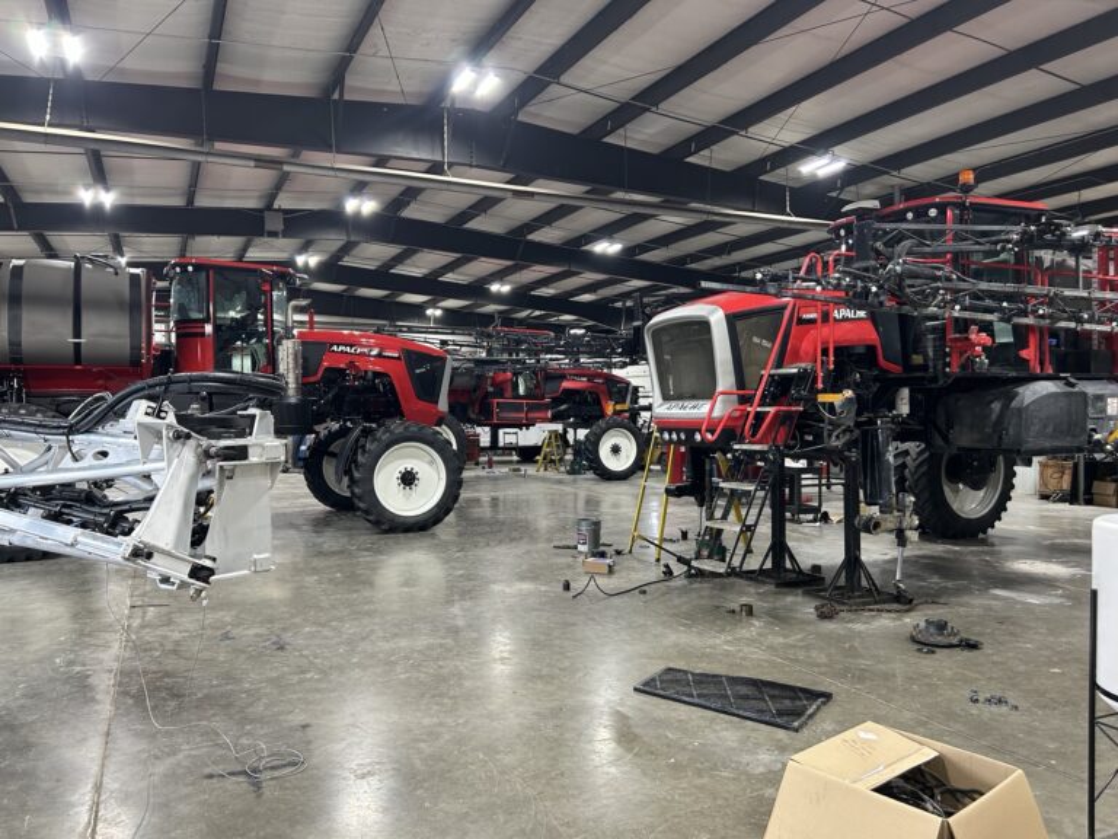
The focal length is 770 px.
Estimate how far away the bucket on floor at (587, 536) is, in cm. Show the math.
Edge pixels: (588, 517), (588, 554)
Physical size ≈ 29.3 cm
Apparent size = 554 − 517 = 37 px
Distance from the camera = focal length × physical size / apparent size = 770 × 29.3 / 37 = 609.8 cm
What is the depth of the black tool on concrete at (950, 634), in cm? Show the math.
Edge pixels: (909, 638), (979, 640)
Physical size ≈ 37.5 cm
Apparent size = √((979 − 909)² + (640 − 638)²) = 70 px
Distance from the camera = focal length × physical size / apparent size = 770 × 37.5 / 70 = 412.5 cm
